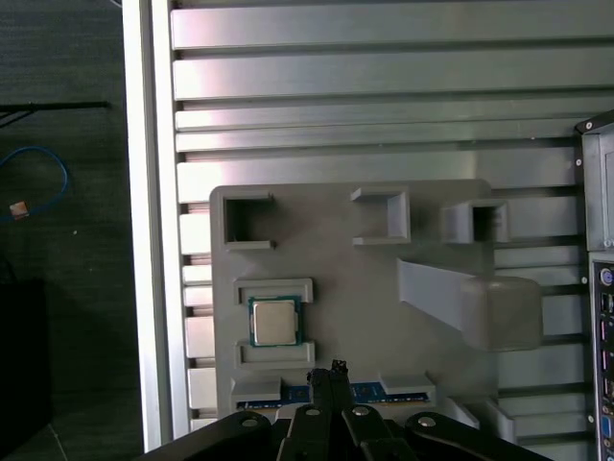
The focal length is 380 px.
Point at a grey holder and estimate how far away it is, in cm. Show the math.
Position in the image: (495, 311)
Edge pixels: (464, 337), (473, 274)
Span in the image = √((473 - 464)² + (337 - 274)²) = 64 px
Actual span ≈ 2.8 cm
Distance = focal length · actual span / span in the image = 380 · 2.8 / 64 = 16.6 cm
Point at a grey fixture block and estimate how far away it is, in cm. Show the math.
Position in the image: (481, 220)
Edge pixels: (442, 223), (508, 219)
Span in the image = √((508 - 442)² + (223 - 219)²) = 66 px
Actual span ≈ 4.6 cm
Distance = focal length · actual span / span in the image = 380 · 4.6 / 66 = 26.5 cm
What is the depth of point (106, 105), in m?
1.15
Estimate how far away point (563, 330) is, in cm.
30.4
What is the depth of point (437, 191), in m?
0.29
